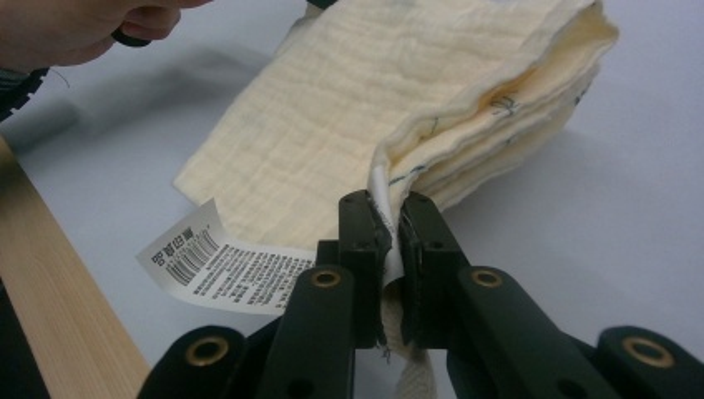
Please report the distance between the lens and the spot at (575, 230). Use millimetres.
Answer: From where the picture was taken, the spot at (575, 230) is about 146 mm away.
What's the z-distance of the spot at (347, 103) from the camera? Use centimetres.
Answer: The spot at (347, 103) lies at roughly 16 cm from the camera.
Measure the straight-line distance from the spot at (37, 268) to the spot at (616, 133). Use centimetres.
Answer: The direct distance between the spot at (37, 268) and the spot at (616, 133) works out to 33 cm.
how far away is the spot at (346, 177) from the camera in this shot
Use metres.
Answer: In this image, the depth of the spot at (346, 177) is roughly 0.14 m.
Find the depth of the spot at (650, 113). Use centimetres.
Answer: The spot at (650, 113) lies at roughly 16 cm from the camera.
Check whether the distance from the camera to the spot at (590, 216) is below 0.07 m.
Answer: no
